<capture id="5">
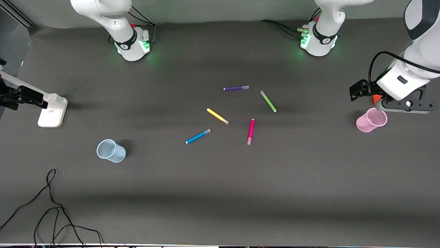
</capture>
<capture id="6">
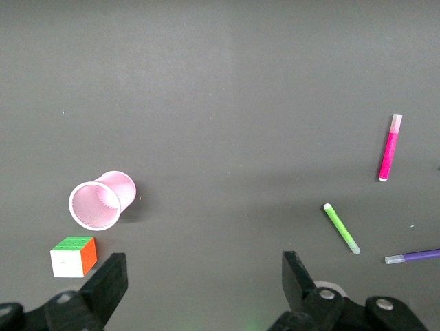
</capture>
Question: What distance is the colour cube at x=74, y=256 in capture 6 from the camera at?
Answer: 0.524 metres

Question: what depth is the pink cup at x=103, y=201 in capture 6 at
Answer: 0.551 metres

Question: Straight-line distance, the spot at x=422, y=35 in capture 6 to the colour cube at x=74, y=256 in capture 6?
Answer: 0.779 metres

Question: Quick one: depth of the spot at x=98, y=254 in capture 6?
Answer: 0.588 metres

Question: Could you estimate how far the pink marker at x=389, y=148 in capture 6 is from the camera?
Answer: 0.518 metres

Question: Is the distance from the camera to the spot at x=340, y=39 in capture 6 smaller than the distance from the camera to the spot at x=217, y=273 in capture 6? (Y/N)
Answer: Y

